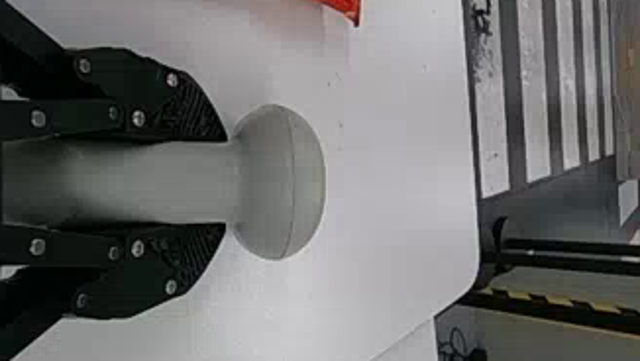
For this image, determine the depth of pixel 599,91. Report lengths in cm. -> 450.5 cm or so.
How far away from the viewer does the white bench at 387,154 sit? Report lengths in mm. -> 345 mm from the camera.
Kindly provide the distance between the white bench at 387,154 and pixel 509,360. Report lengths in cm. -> Roughly 210.2 cm in a straight line.
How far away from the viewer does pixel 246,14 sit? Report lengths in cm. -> 24.8 cm from the camera.
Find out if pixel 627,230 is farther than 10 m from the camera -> No.
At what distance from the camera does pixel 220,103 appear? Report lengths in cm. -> Around 23.6 cm.
